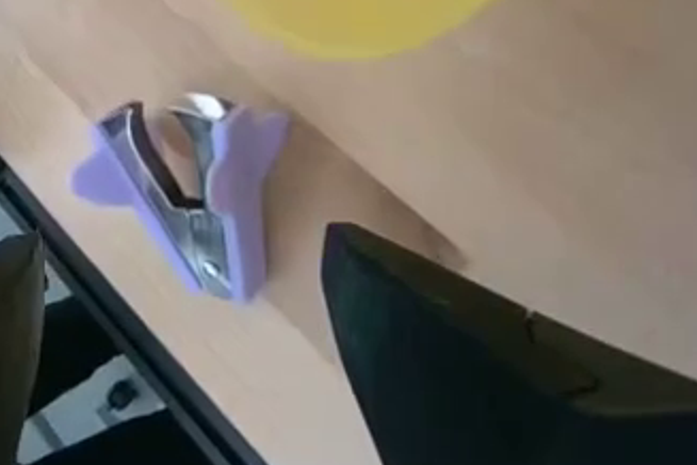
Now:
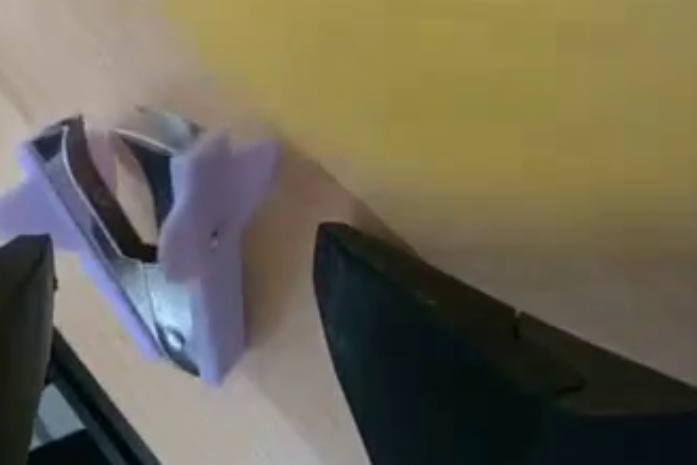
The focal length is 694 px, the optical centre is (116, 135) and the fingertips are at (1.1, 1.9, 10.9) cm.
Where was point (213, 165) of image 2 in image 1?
[242, 131]
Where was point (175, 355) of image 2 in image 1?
[212, 285]
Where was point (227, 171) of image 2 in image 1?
[251, 136]
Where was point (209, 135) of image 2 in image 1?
[239, 108]
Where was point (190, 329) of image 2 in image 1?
[225, 260]
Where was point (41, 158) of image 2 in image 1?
[108, 135]
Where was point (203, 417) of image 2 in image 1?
[235, 338]
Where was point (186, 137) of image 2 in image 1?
[221, 111]
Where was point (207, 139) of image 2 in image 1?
[237, 112]
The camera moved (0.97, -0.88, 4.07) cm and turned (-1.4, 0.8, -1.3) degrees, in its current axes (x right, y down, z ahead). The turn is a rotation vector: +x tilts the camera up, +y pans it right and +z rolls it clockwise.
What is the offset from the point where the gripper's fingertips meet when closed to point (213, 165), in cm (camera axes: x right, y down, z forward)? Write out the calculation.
In image 1: (242, 131)
Lens distortion: small
With the camera's turn undone = (242, 131) rotated by (1.4, -0.8, 1.3) degrees = (232, 117)
Disparity in y = 117 − 165 = -48 px
Pixels from centre = 117 − 135 = -18 px
Depth = (focal length × move down − pixels from centre × move ahead) / disparity = (694 × (-0.88) − (-18) × 4.07) / (-48) = (-610.72 − (-73.26)) / (-48) = -537.46 / (-48) = 11.2 cm
Right of the camera = (x − centre x) × depth / focal length = (213 − 116) × 11.2 / 694 = 1.6 cm
Down from the camera = (y − centre y) × depth / focal length = (165 − 135) × 11.2 / 694 = 0.5 cm
Offset = (right, down, depth) − fingertips = (1.6, 0.5, 11.2) − (1.1, 1.9, 10.9) = (0.5, -1.4, 0.3) cm
If I closed now, would that point be between the fingertips? maybe
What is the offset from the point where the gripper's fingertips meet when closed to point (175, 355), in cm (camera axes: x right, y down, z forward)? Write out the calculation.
In image 1: (212, 285)
Lens distortion: small
With the camera's turn undone = (212, 285) rotated by (1.4, -0.8, 1.3) degrees = (198, 269)
Disparity in y = 269 − 355 = -86 px
Pixels from centre = 269 − 135 = 134 px
Depth = (focal length × move down − pixels from centre × move ahead) / disparity = (694 × (-0.88) − 134 × 4.07) / (-86) = (-610.72 − 545.38) / (-86) = -1156.1 / (-86) = 13.4 cm
Right of the camera = (x − centre x) × depth / focal length = (175 − 116) × 13.4 / 694 = 1.1 cm
Down from the camera = (y − centre y) × depth / focal length = (355 − 135) × 13.4 / 694 = 4.2 cm
Offset = (right, down, depth) − fingertips = (1.1, 4.2, 13.4) − (1.1, 1.9, 10.9) = (0.0, 2.3, 2.5) cm
If I closed now, would that point be between the fingertips? no
